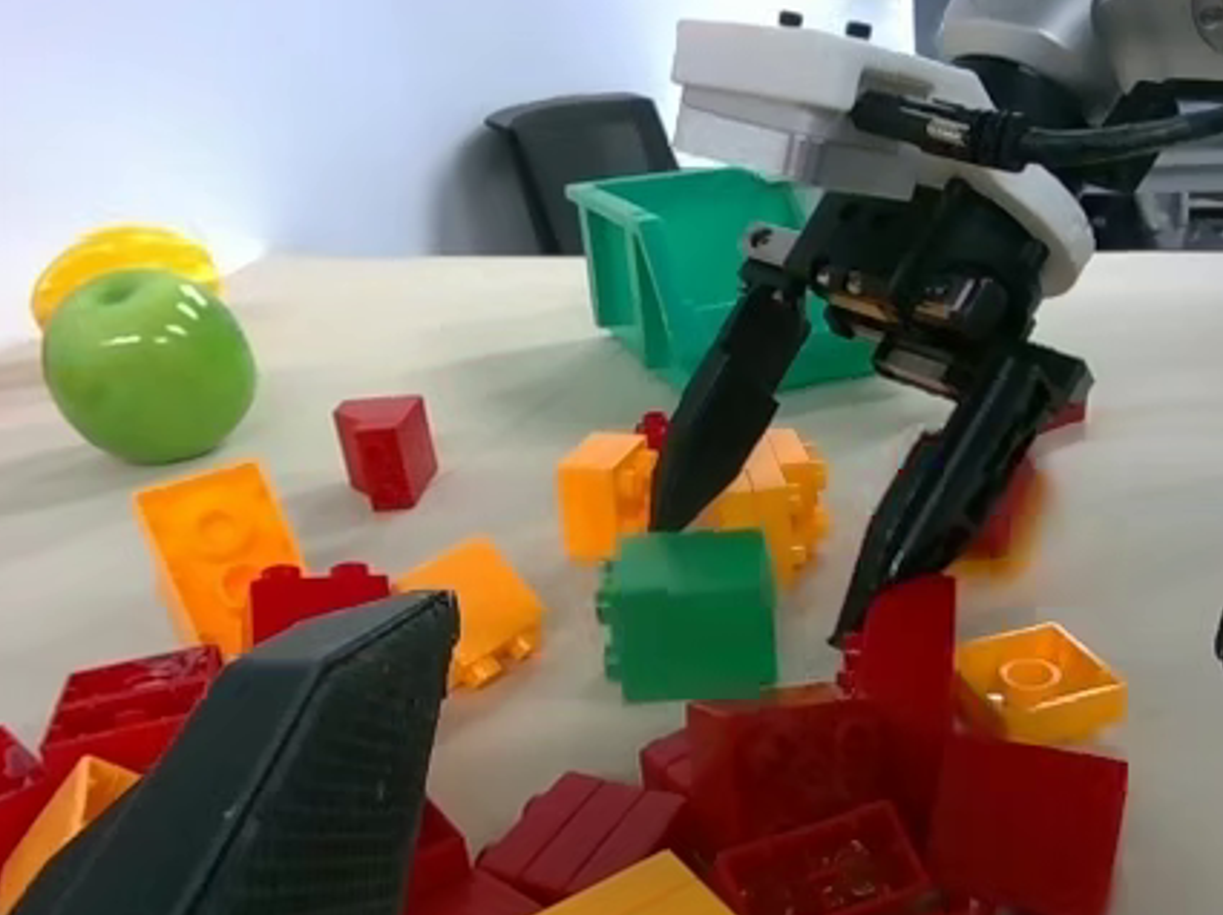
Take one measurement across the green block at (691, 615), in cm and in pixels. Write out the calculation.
Real size ≈ 4.2 cm
Endpoints: (602, 619), (772, 613)
Size in the image = √((772 - 602)² + (619 - 613)²) = 170 px
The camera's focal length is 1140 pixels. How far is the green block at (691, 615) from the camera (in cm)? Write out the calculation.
Distance = focal length × real size / size in the image = 1140 × 4.2 / 170 = 28.2 cm
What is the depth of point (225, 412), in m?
0.476
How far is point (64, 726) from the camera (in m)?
0.233
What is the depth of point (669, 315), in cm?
48.8
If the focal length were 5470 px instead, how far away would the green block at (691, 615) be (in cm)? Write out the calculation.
Distance = focal length × real size / size in the image = 5470 × 4.2 / 170 = 135.1 cm
